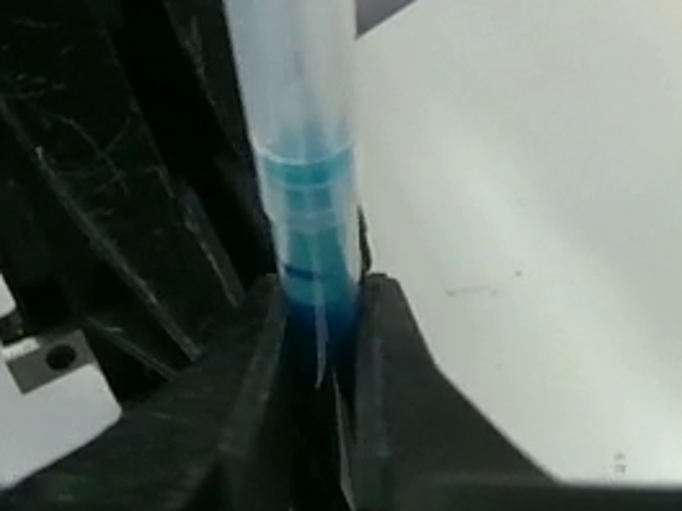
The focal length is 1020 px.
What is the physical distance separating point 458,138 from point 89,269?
1.391 feet

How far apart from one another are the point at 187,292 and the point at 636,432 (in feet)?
1.012

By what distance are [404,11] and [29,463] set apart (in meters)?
0.378

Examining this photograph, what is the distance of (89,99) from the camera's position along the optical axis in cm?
15.5

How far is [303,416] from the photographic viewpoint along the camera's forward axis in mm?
131

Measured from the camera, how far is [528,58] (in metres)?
0.599

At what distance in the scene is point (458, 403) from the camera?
0.097 metres

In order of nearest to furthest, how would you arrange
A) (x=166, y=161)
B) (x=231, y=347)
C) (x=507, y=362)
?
(x=231, y=347)
(x=166, y=161)
(x=507, y=362)

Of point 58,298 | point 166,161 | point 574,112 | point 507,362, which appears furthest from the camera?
point 574,112

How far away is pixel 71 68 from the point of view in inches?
6.09

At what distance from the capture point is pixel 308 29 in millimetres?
92

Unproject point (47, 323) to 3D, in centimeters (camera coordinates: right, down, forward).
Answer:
(-5.8, 1.3, 20.5)

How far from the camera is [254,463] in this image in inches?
3.39

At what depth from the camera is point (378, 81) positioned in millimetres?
661

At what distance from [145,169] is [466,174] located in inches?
16.55

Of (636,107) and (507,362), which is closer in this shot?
(507,362)

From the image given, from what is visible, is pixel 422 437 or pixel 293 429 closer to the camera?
pixel 422 437

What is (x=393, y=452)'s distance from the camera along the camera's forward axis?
0.084 meters

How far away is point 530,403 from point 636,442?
0.172 ft

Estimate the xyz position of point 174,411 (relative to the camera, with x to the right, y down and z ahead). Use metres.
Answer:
(-0.015, 0.014, 0.095)

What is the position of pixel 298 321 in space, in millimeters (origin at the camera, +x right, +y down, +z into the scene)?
(-5, 8, 127)

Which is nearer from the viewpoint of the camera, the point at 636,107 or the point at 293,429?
the point at 293,429
